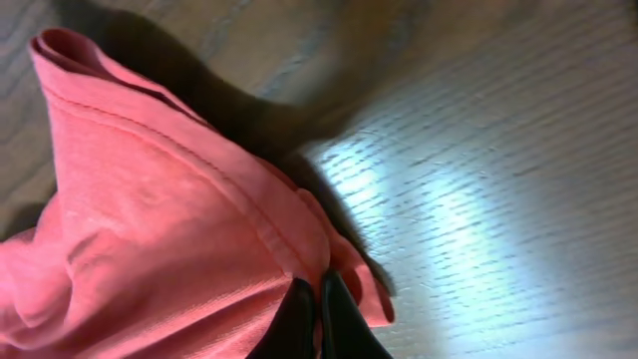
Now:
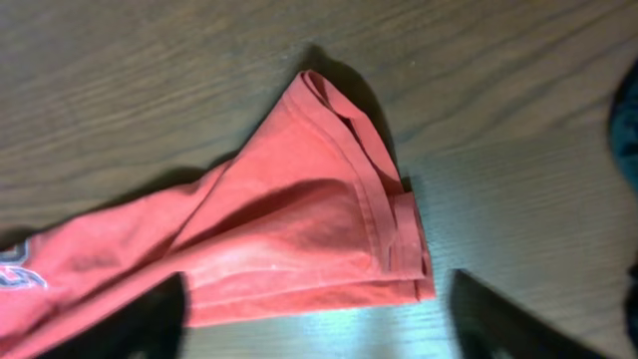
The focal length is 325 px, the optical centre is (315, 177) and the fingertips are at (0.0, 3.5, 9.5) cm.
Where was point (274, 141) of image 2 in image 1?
[74, 152]
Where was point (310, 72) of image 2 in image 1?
[48, 32]
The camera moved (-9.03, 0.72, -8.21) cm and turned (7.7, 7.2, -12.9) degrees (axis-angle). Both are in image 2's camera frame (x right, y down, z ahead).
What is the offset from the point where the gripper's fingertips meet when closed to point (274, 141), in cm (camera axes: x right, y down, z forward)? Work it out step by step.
Match in image 1: (74, 152)
Lens distortion: small
Corrected for the turn = (74, 152) rotated by (-7.7, -7.2, 12.9) degrees = (16, 132)
Shift in x = 16 - 274 = -258 px
Pixels from centre = 16 - 315 = -299 px
Depth = (focal length * move right - pixels from centre * move ahead) / shift = (325 * (-9.03) - (-299) * (-8.21)) / (-258) = (-2934.75 - 2454.79) / (-258) = -5389.54 / (-258) = 20.9 cm
Right of the camera = (x - centre x) * depth / focal length = (274 - 315) * 20.9 / 325 = -2.6 cm
Down from the camera = (y - centre y) * depth / focal length = (141 - 177) * 20.9 / 325 = -2.3 cm
From the fingertips = (right, down, depth) - fingertips = (-2.6, -2.3, 20.9) - (0.0, 3.5, 9.5) = (-2.6, -5.8, 11.4) cm
Between the fingers? no
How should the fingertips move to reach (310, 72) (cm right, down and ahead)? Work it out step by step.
Match in image 1: (48, 32)
Lens distortion: small
Corrected for the turn = (48, 32) rotated by (-7.7, -7.2, 12.9) degrees = (31, 7)
Shift in x = 31 - 310 = -279 px
Pixels from centre = 31 - 315 = -284 px
Depth = (focal length * move right - pixels from centre * move ahead) / shift = (325 * (-9.03) - (-284) * (-8.21)) / (-279) = (-2934.75 - 2331.64) / (-279) = -5266.39 / (-279) = 18.9 cm
Right of the camera = (x - centre x) * depth / focal length = (310 - 315) * 18.9 / 325 = -0.3 cm
Down from the camera = (y - centre y) * depth / focal length = (72 - 177) * 18.9 / 325 = -6.1 cm
From the fingertips = (right, down, depth) - fingertips = (-0.3, -6.1, 18.9) - (0.0, 3.5, 9.5) = (-0.3, -9.6, 9.4) cm
Between the fingers? no
